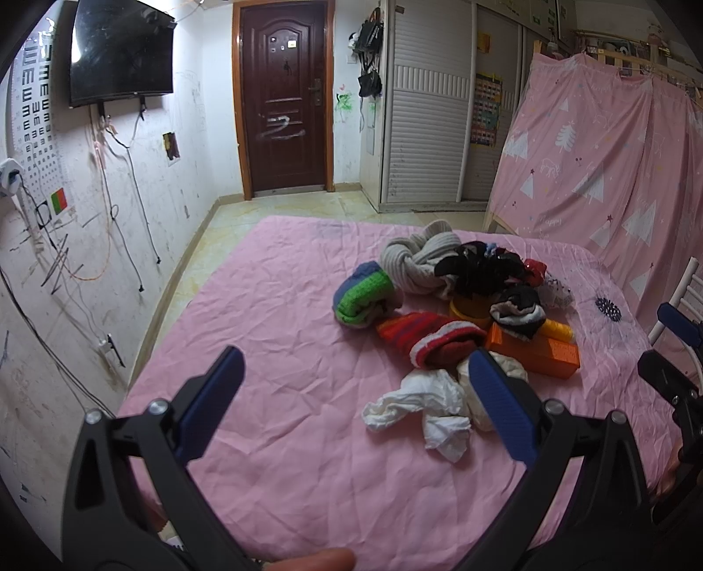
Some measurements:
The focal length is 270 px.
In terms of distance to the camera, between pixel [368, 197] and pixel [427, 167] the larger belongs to pixel [368, 197].
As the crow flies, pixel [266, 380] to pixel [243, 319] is 72 mm.
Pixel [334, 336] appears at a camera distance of 221 mm.
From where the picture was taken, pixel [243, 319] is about 231 mm away.
